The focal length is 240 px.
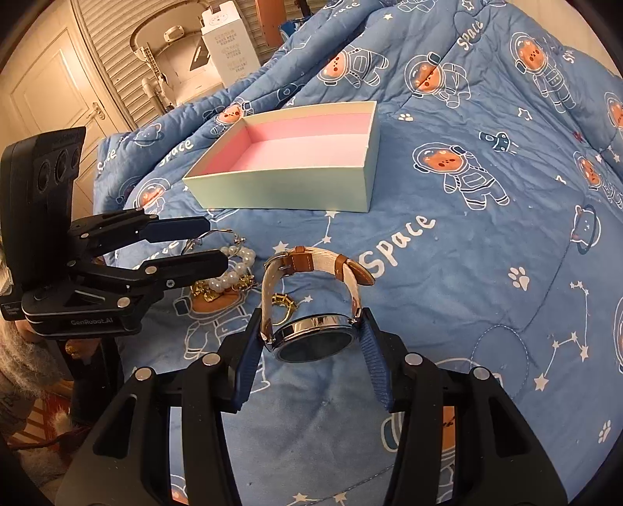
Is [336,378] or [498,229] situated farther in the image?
[498,229]

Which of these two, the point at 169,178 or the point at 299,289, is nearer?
the point at 299,289

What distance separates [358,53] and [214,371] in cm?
39.7

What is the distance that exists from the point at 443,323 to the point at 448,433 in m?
0.07

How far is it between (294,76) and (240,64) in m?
0.30

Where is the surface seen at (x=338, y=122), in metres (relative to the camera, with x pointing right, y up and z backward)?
(0.036, 0.168, -0.281)

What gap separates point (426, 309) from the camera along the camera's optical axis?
14.1 centimetres

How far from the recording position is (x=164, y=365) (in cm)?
14.9

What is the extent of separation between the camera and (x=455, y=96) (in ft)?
0.83

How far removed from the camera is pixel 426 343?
0.421ft

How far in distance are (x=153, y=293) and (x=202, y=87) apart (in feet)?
4.23

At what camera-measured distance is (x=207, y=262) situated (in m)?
0.14

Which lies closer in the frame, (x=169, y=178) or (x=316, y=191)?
(x=316, y=191)

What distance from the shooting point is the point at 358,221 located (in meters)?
0.20

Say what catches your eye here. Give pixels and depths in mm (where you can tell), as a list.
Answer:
- watch (315,343): 99 mm
- pearl bracelet (233,272)
- white carton (230,42)
- small gold ring (284,301)
- louvred door (109,51)

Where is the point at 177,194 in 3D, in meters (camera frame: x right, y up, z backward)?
(-0.190, 0.082, -0.297)

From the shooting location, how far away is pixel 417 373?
0.07 meters

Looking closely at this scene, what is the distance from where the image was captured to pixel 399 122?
0.28 metres
